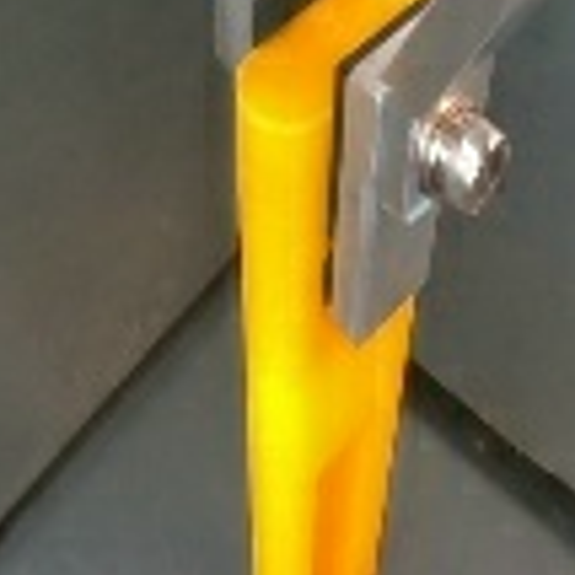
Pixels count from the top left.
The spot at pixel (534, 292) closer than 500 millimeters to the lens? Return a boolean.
true
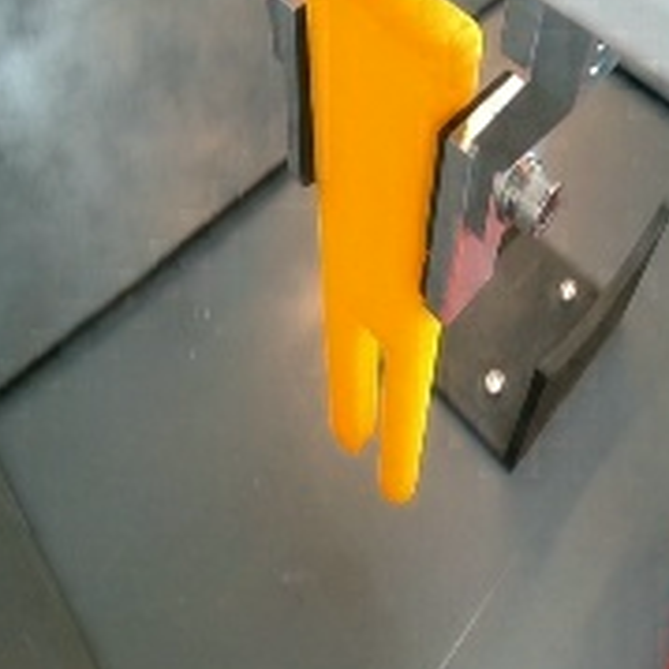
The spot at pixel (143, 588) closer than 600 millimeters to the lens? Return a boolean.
true
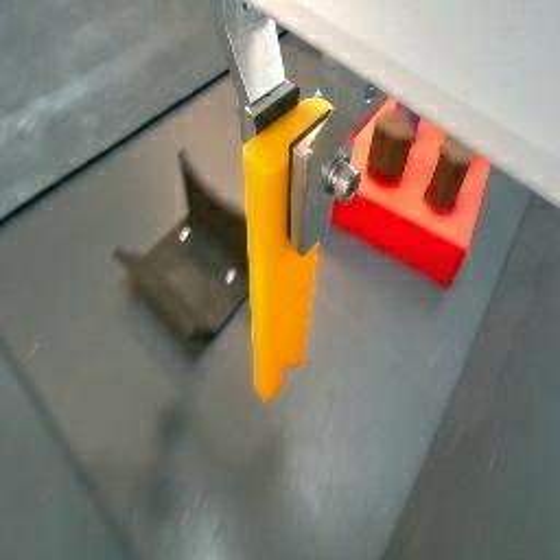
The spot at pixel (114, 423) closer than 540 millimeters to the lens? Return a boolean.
true
